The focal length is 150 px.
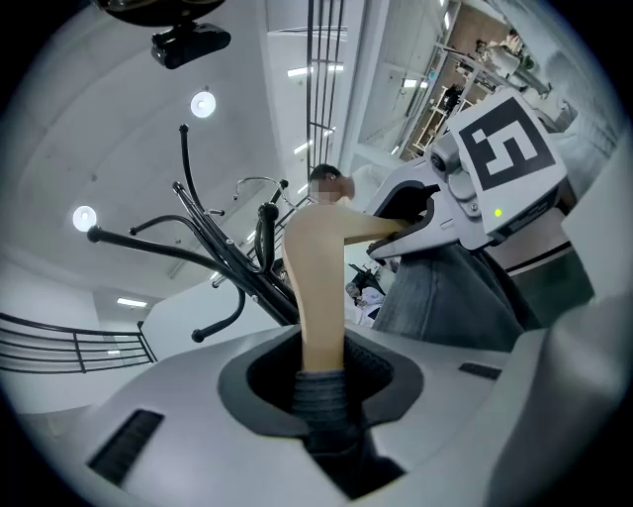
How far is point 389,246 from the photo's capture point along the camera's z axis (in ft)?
0.502

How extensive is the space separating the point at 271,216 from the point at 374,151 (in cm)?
319.5

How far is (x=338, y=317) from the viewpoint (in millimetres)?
93

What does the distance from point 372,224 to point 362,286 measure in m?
2.338

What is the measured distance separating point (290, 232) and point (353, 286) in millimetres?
2269

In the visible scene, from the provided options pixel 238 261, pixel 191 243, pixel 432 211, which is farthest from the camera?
pixel 191 243

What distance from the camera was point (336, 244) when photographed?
0.376ft

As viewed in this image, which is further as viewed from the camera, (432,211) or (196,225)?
(196,225)

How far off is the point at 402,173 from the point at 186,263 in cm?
598.3

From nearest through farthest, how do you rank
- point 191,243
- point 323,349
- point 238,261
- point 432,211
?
1. point 323,349
2. point 432,211
3. point 238,261
4. point 191,243

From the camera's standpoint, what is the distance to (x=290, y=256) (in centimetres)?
10.5

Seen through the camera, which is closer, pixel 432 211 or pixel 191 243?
pixel 432 211

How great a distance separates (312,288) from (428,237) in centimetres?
11.5

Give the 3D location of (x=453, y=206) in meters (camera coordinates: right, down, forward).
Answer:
(0.118, -0.041, 0.099)

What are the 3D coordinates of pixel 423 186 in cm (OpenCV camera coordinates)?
(10.6, -6.7, 12.2)

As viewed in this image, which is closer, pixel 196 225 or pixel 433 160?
pixel 433 160

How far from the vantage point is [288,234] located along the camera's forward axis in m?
0.110

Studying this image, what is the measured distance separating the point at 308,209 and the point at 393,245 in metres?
0.097

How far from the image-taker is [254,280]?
21.8 centimetres

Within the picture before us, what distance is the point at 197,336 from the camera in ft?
0.582

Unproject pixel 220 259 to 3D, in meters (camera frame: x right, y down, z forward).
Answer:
(-0.167, 0.010, 0.232)

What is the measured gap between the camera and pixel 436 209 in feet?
0.368

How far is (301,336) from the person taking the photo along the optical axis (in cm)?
8.9
